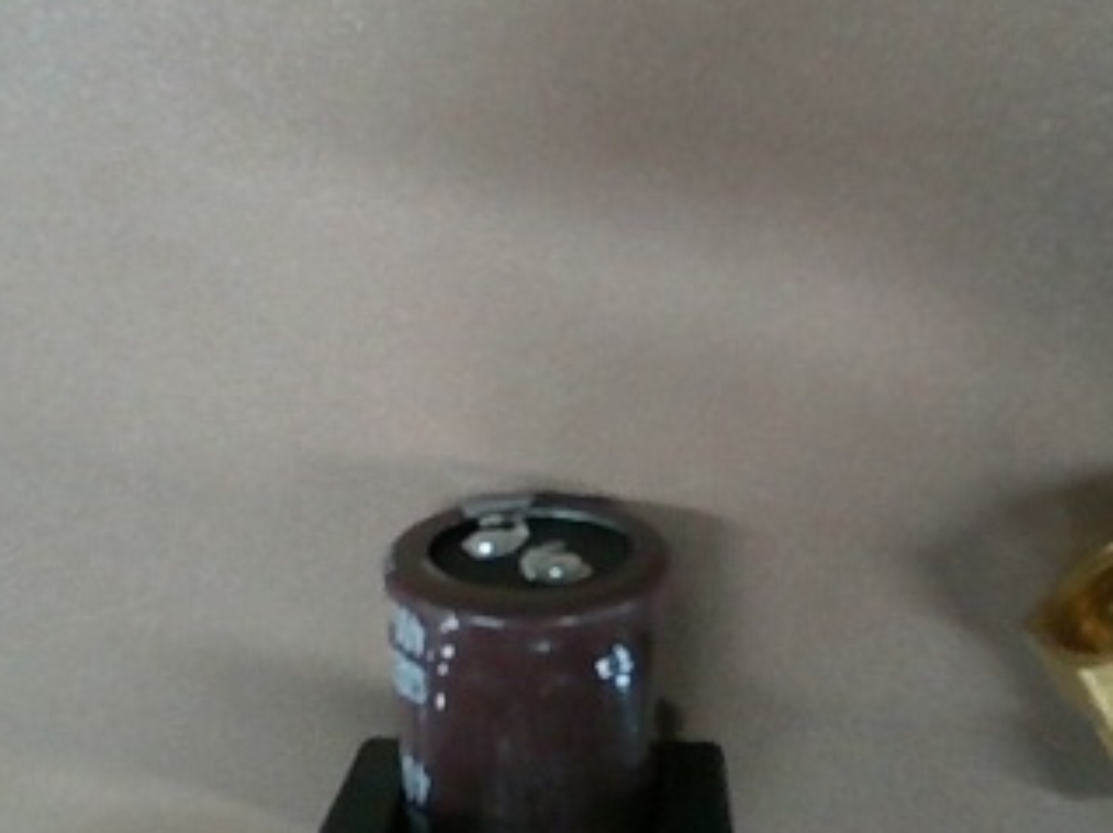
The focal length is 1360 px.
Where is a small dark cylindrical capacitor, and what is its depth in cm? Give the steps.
Pixel: (526, 600)
Edge pixels: (411, 808), (649, 808)
Size in the image = 649 - 411 = 238 px
Actual size ≈ 2.4 cm
Depth = focal length · actual size / size in the image = 1360 · 2.4 / 238 = 13.7 cm
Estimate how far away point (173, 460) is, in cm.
15.8
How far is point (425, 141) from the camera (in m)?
0.145
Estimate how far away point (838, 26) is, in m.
0.138
